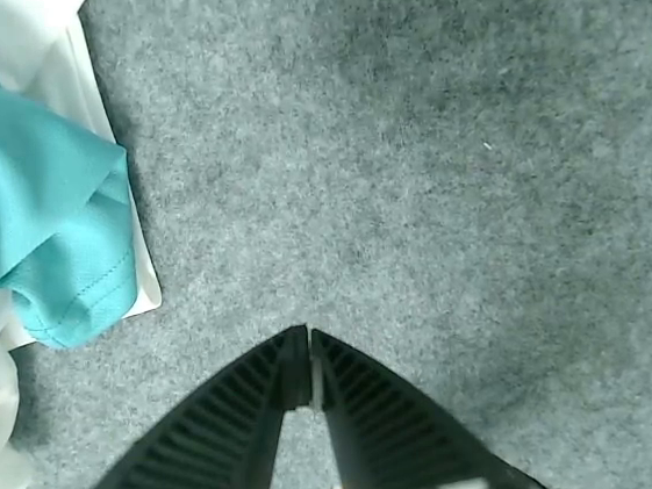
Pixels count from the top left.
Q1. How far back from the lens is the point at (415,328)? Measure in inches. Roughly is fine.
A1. 9 in.

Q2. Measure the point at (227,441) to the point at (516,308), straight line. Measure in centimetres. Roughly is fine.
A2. 16 cm.

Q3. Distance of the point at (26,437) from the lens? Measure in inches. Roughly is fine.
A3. 10 in.

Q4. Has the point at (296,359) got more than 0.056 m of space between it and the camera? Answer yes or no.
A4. Yes.

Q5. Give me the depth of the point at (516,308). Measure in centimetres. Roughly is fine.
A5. 22 cm.

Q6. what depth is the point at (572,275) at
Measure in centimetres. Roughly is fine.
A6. 22 cm.

